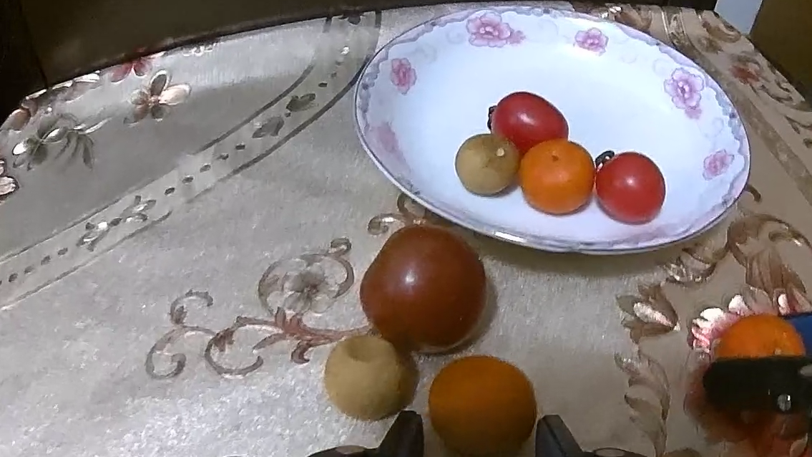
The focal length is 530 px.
In normalised coordinates running from -1 at the right edge to +1 at the left edge, is the white floral plate at <712, 92>'s horizontal coordinate positive or negative?
Answer: negative
Tearing strips off a print of this image starting at its top, which of the dark red tomato at <424, 286> or the orange at <481, 405> is torn away first?
Answer: the dark red tomato
